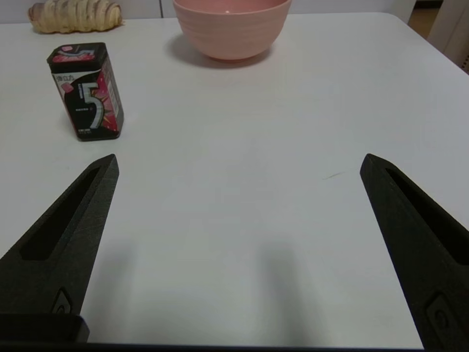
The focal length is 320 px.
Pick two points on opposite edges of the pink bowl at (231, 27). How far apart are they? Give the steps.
Real size ~ 12.3 cm
Edges: (182, 30), (281, 30)
Apparent size = 281 - 182 = 99 px
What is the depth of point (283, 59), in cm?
42.6
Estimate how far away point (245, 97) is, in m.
0.359
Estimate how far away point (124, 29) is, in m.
0.533
